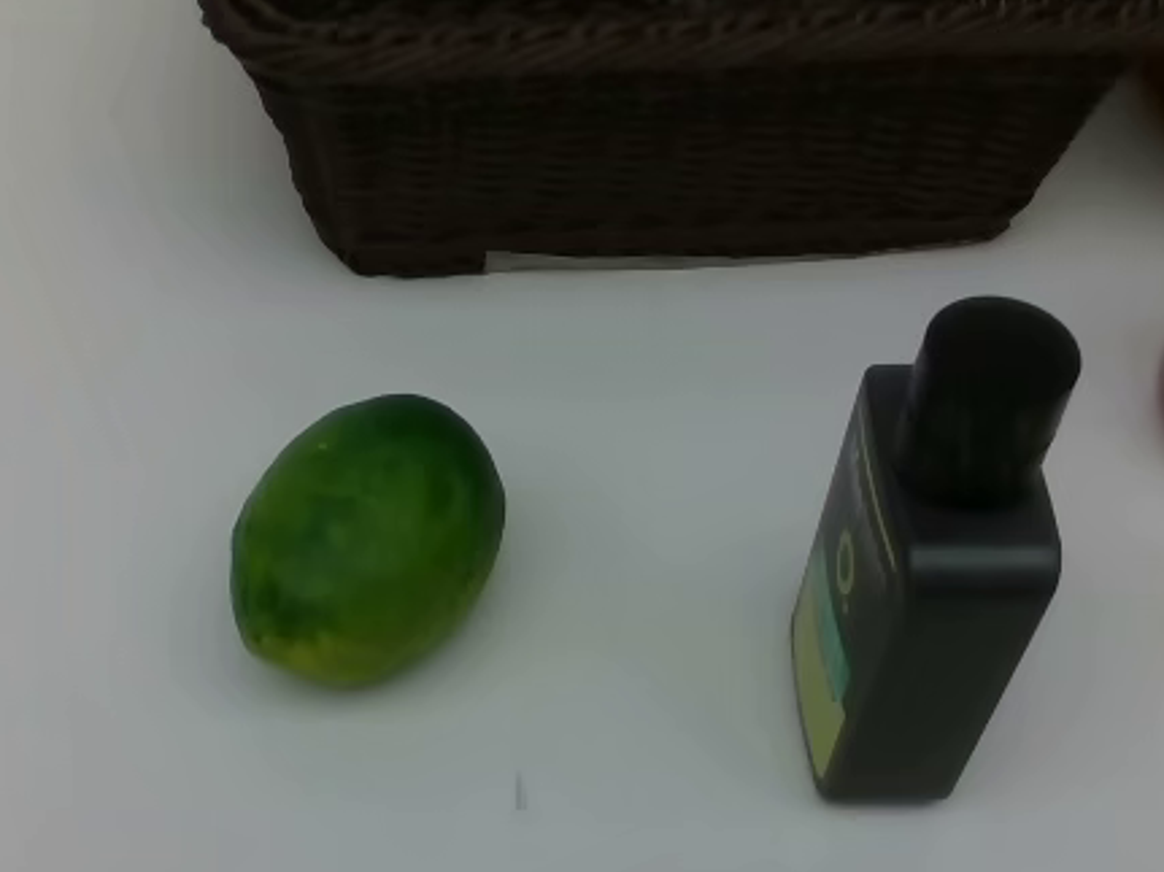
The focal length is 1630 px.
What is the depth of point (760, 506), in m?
0.489
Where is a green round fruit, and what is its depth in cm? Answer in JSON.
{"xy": [368, 533], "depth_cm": 39.3}
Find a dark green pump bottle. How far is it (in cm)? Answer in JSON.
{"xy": [933, 568], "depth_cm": 34.4}
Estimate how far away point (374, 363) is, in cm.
51.2
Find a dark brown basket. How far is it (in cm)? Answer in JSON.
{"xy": [544, 101], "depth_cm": 46.1}
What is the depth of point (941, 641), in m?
0.361
